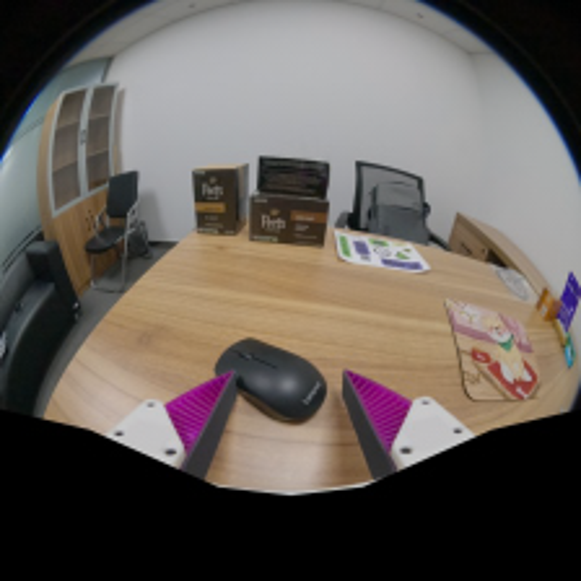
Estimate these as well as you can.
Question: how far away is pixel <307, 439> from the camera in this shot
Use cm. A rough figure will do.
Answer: About 16 cm from the camera.

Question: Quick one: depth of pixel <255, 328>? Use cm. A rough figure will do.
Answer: 27 cm.

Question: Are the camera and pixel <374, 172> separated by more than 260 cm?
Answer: No.

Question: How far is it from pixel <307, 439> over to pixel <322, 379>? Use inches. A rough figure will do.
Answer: It comes to 2 in.

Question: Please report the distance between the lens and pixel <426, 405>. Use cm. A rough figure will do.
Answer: 9 cm from the camera.

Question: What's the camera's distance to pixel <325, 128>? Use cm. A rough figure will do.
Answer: Estimated at 122 cm.

